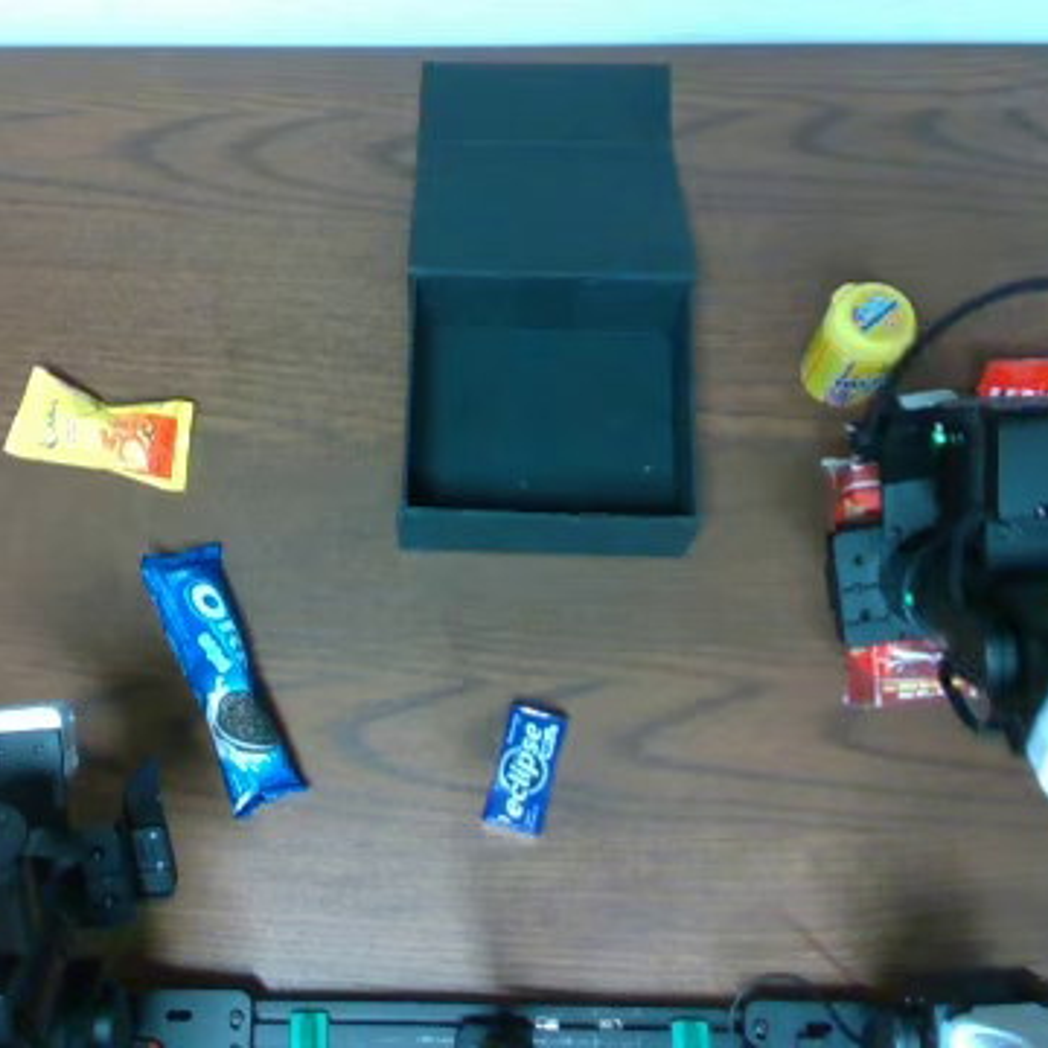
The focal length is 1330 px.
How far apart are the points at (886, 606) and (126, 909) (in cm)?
44.1
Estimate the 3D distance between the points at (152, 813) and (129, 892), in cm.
4.3
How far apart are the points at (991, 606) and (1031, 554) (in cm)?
4.1
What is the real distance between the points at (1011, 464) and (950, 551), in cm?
8.7
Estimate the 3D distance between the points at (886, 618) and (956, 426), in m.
0.14
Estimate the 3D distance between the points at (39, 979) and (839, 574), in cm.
45.5
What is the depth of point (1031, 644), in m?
0.53
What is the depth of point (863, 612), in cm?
71.3
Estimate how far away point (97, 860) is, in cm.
70.4
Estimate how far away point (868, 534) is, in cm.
70.8
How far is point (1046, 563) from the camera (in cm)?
58.5
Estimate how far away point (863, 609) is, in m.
0.71
